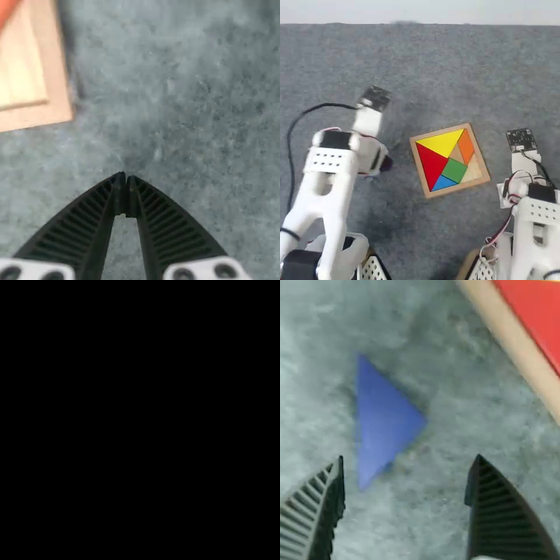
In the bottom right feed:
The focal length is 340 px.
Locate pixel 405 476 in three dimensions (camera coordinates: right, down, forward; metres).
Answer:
(-0.008, 0.030, 0.178)

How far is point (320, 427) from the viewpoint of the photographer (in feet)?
0.558

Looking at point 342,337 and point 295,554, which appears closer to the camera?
point 295,554

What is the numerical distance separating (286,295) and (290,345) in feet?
0.076

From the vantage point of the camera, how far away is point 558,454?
7.17 inches

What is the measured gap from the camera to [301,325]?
16.1 cm

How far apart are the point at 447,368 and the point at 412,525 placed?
85mm

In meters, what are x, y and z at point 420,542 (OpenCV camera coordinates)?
(0.000, 0.066, 0.186)

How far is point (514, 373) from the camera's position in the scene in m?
0.173

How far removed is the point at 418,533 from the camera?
18.5 centimetres

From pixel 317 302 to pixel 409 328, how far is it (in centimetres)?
4.6

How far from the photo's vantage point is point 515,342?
160 millimetres

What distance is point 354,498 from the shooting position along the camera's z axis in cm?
17.9

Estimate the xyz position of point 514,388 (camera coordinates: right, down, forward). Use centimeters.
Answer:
(4.5, -1.5, 17.4)

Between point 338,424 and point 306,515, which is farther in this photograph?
point 338,424

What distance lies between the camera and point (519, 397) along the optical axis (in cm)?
17.5

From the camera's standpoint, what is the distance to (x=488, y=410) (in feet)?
0.575

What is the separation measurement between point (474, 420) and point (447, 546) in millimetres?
70

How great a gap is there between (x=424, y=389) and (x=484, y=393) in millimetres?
29

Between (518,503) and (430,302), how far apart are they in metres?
0.102

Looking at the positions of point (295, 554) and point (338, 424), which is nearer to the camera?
point (295, 554)
